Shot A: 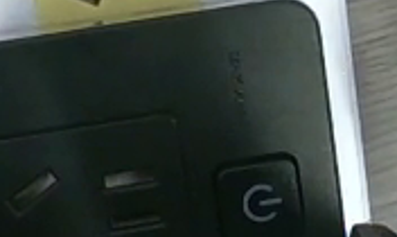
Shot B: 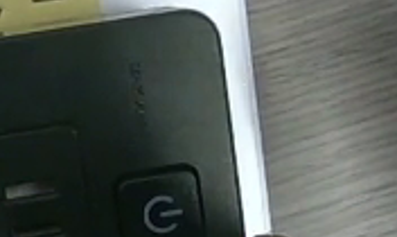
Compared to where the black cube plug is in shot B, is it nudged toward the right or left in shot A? right
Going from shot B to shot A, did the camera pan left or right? left
